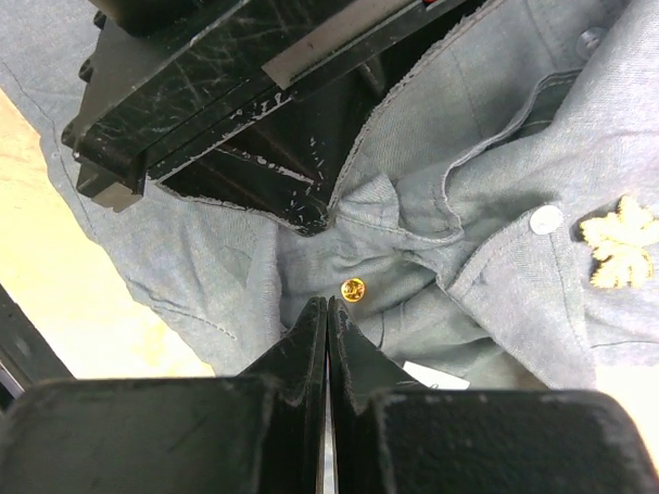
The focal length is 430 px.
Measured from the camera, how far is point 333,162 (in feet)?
0.446

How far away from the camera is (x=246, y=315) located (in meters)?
0.187

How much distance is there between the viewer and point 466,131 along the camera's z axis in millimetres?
185

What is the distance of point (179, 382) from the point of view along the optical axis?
3.3cm

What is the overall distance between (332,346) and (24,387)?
0.204 m

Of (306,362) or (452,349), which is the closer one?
(306,362)

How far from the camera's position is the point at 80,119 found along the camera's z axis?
0.268 ft

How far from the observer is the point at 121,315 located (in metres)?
0.208

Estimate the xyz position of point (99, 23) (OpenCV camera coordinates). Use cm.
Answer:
(-5.3, -5.2, 9.9)

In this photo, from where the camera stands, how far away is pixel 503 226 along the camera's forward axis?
0.534 feet

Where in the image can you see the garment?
(497,293)

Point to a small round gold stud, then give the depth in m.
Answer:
[352,290], 0.195 m

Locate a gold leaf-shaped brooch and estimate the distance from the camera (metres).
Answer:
[620, 241], 0.179 metres

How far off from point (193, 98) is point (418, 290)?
5.60 inches

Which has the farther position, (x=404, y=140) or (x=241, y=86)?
(x=404, y=140)

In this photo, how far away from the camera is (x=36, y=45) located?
173 millimetres

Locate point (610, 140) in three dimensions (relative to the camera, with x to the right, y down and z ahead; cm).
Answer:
(9.8, -3.7, 14.7)

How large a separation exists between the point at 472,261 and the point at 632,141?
68 millimetres

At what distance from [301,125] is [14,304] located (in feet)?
0.593

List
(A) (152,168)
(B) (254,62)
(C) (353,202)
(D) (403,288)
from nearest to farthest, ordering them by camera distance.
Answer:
1. (B) (254,62)
2. (A) (152,168)
3. (C) (353,202)
4. (D) (403,288)
